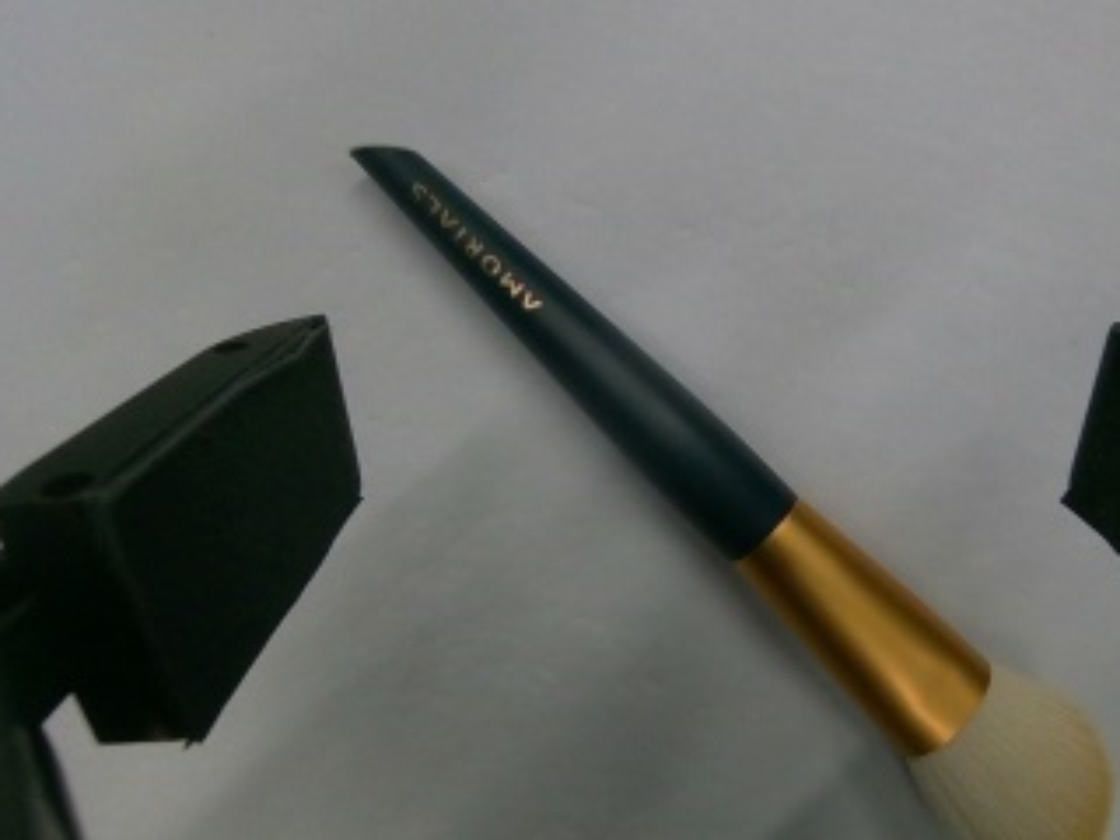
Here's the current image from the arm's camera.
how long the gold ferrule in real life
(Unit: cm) 4.6 cm.
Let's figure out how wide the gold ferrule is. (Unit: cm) 1.9 cm.
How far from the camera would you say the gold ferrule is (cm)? 12.9 cm.
